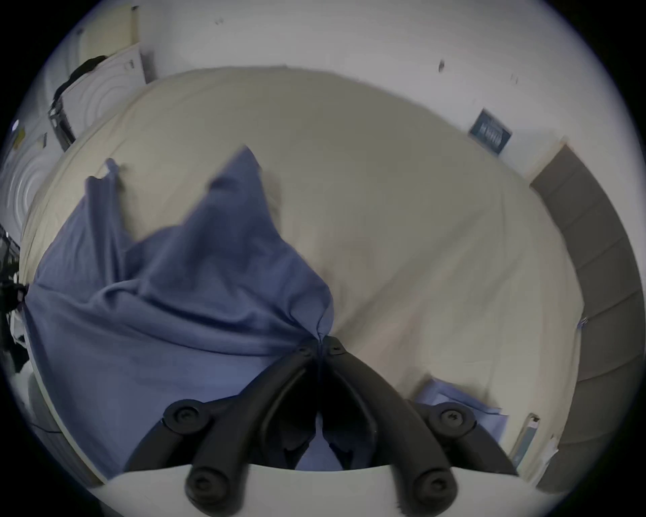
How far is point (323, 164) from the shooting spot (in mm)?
188

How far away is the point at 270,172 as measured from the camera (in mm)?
169

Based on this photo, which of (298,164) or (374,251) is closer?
(374,251)

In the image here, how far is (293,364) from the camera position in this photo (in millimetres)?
78

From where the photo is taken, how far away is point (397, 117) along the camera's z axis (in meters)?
0.342

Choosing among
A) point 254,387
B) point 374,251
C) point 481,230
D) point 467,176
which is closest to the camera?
point 254,387

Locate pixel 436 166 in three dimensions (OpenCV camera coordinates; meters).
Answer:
(0.185, -0.151, 0.252)

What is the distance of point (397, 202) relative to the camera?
0.184 m

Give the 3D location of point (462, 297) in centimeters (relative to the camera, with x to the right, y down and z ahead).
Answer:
(13.4, 3.7, 15.0)

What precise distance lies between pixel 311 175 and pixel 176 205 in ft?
0.437

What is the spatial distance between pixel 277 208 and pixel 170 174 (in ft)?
0.440

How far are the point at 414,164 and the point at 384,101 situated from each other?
368mm

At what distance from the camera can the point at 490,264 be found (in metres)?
0.176

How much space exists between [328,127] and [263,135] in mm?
96

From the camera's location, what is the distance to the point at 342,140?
221 millimetres

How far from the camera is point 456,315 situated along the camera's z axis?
141 millimetres

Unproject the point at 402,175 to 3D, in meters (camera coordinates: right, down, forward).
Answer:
(0.099, -0.104, 0.210)

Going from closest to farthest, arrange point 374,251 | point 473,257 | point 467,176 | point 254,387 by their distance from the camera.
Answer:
1. point 254,387
2. point 374,251
3. point 473,257
4. point 467,176

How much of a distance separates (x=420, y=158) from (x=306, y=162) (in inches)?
7.57

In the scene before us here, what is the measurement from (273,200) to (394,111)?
1.463ft

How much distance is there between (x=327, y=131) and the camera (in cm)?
22.8

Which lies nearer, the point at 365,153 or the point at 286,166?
the point at 286,166
